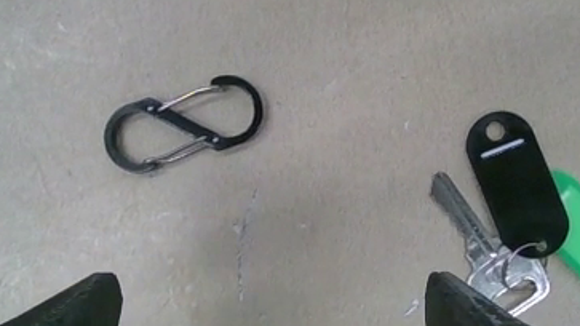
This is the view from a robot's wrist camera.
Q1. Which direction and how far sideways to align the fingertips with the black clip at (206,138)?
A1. 0.022 m to the left

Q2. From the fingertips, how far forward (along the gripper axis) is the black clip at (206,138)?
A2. about 0.061 m

